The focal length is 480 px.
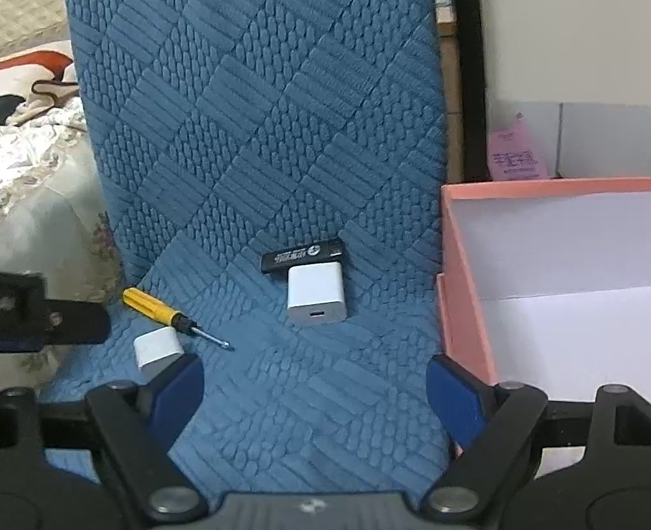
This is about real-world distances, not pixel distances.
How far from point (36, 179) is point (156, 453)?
0.474m

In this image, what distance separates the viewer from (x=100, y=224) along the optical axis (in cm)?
47.7

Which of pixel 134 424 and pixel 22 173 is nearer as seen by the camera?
pixel 134 424

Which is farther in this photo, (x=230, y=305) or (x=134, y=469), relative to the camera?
(x=230, y=305)

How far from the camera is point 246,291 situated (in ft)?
1.472

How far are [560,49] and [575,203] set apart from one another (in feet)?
0.397

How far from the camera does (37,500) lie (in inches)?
1.98

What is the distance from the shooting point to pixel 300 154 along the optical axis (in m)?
0.392

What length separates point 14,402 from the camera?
72 mm

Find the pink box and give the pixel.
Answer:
(462, 301)

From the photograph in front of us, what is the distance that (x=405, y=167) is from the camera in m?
0.370

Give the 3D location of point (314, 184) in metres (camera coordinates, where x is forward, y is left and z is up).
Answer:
(0.404, 0.010, 0.069)

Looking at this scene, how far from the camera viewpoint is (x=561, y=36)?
29.3 centimetres

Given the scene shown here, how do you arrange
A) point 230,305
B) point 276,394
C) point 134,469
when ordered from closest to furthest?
point 134,469 → point 276,394 → point 230,305

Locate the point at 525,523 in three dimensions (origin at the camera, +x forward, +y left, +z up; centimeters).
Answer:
(5.1, -2.6, -3.4)

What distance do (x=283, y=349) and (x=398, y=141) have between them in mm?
191

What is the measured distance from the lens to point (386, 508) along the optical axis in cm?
5.6

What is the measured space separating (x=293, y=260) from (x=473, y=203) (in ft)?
0.557
